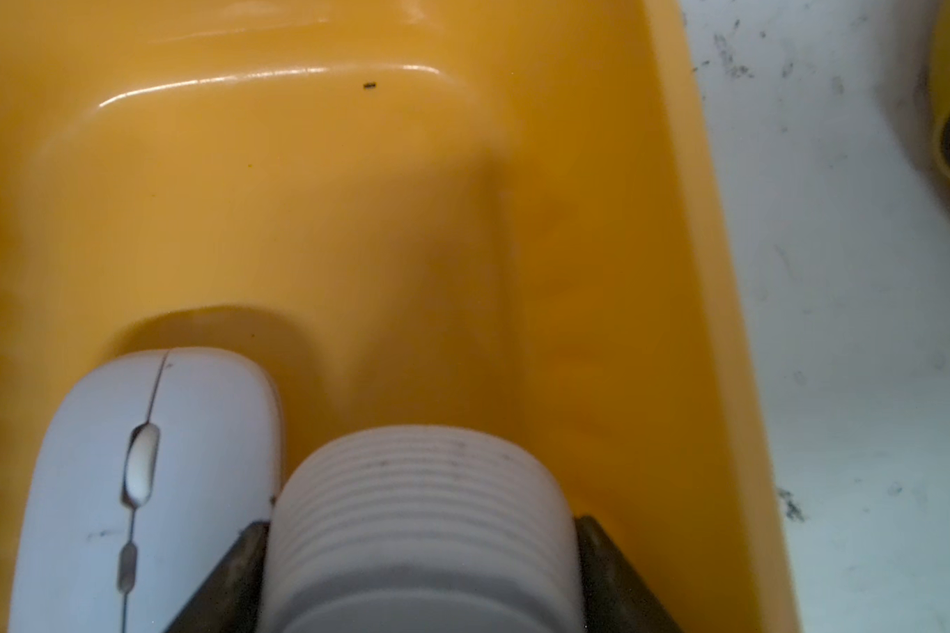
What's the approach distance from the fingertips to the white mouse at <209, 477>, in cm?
1.1cm
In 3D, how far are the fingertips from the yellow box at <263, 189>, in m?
0.095m
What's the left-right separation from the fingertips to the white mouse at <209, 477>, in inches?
1.9in to the left
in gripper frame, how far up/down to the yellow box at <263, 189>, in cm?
4.9cm up
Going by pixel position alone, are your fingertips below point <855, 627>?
no
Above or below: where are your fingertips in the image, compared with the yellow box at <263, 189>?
below
